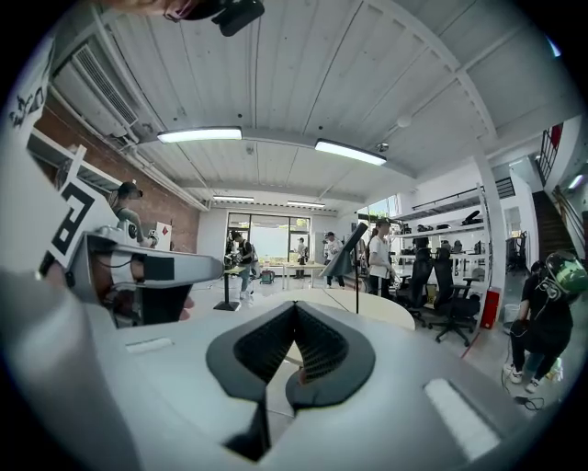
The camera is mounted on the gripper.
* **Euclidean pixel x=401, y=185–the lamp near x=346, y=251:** 2.9 metres.
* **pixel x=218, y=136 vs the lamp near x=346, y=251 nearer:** The lamp near x=346, y=251.
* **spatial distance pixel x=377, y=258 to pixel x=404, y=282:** 1.0 metres.
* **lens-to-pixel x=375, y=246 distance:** 1.4 metres.
